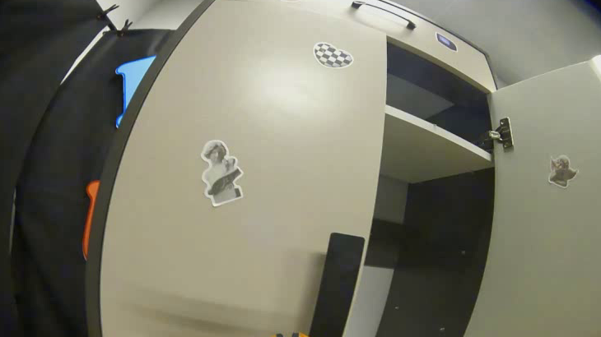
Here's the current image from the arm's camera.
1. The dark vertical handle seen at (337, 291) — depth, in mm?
185 millimetres
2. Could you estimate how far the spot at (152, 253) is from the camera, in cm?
18 centimetres
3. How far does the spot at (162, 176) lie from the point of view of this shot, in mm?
205 millimetres
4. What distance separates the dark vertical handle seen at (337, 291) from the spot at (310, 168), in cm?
12 centimetres
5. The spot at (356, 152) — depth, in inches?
10 inches
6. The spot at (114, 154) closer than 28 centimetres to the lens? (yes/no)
Yes
